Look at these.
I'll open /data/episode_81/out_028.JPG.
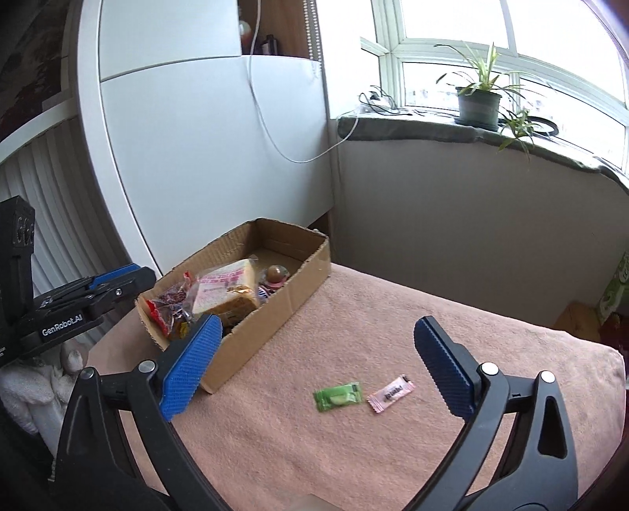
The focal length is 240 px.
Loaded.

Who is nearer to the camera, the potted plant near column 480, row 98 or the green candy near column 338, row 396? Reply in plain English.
Between the green candy near column 338, row 396 and the potted plant near column 480, row 98, the nearer to the camera turns out to be the green candy.
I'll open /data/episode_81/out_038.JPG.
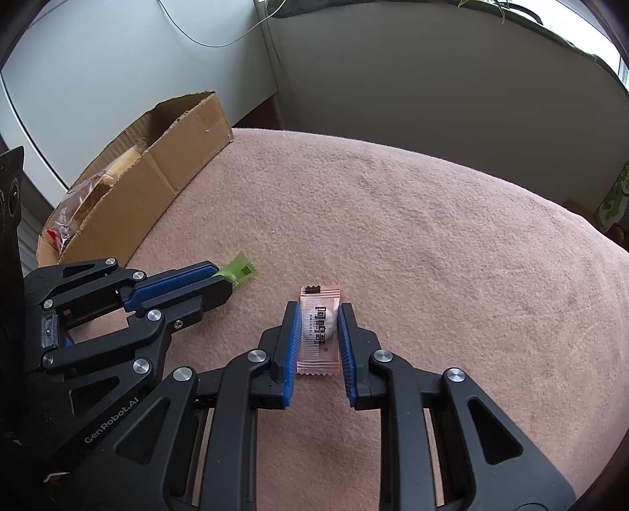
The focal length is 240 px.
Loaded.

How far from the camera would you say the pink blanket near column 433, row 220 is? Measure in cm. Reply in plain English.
From the lens, the pink blanket near column 433, row 220 is about 15.3 cm away.
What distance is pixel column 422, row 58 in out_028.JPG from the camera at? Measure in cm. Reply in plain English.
In camera coordinates, pixel column 422, row 58 in out_028.JPG has a depth of 93.2 cm.
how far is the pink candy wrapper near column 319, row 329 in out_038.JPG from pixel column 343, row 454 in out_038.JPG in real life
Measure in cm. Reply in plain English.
A straight line from pixel column 343, row 454 in out_038.JPG to the pink candy wrapper near column 319, row 329 in out_038.JPG would be 7.1 cm long.
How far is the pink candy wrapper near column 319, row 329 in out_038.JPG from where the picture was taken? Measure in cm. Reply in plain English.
The camera sees the pink candy wrapper near column 319, row 329 in out_038.JPG at a depth of 12.4 cm.
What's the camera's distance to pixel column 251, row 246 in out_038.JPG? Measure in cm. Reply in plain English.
Relative to the camera, pixel column 251, row 246 in out_038.JPG sits at a depth of 16.4 cm.
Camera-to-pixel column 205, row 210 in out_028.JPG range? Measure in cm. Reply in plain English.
In camera coordinates, pixel column 205, row 210 in out_028.JPG has a depth of 45.7 cm.
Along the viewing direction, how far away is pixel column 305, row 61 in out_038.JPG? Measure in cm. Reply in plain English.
In camera coordinates, pixel column 305, row 61 in out_038.JPG has a depth of 52.4 cm.
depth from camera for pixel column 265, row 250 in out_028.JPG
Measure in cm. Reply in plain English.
The scene depth at pixel column 265, row 250 in out_028.JPG is 44.0 cm.
